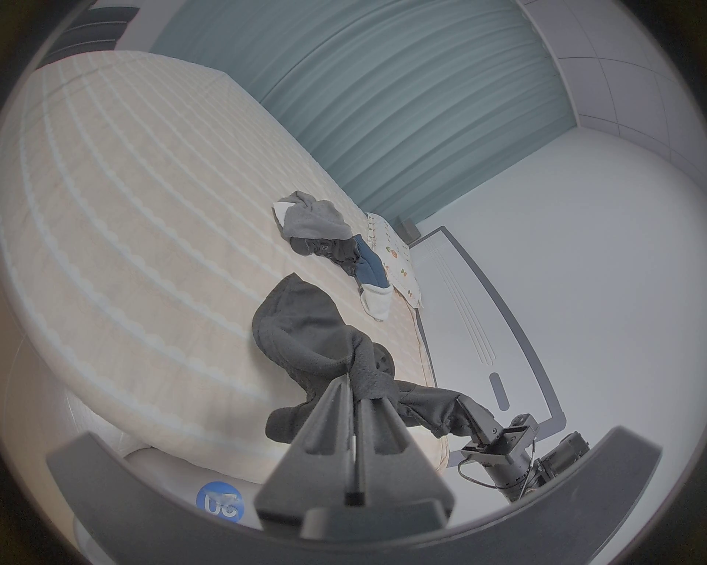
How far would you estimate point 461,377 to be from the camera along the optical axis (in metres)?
0.685

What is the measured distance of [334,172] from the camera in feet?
4.825

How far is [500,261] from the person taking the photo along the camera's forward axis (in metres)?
0.900

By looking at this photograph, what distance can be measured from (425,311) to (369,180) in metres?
1.168

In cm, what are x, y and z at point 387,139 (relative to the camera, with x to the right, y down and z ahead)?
(28.1, -112.4, 128.4)

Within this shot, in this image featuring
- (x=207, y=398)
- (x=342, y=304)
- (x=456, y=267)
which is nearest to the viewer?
(x=207, y=398)

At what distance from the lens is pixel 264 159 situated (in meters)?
0.586

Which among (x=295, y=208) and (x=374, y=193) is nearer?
(x=295, y=208)

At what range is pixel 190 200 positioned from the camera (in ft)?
0.912

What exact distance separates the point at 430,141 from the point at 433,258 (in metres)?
0.980

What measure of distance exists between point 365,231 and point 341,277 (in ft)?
1.915

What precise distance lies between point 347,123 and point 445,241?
116.9cm

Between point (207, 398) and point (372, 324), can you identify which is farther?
point (372, 324)

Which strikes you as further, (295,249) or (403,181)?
(403,181)

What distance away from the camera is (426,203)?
1.642 meters

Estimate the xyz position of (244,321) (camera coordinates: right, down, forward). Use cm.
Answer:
(-17.5, 6.4, 28.2)

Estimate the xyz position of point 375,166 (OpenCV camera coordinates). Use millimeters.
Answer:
(194, -958, 1436)

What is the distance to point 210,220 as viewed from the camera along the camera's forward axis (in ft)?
1.002

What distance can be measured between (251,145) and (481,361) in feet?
4.034

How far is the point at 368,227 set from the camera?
119.8 cm

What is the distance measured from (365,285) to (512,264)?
0.846 metres

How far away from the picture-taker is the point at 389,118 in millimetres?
1169

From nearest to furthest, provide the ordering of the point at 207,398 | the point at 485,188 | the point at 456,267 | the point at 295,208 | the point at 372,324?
the point at 207,398
the point at 295,208
the point at 372,324
the point at 456,267
the point at 485,188
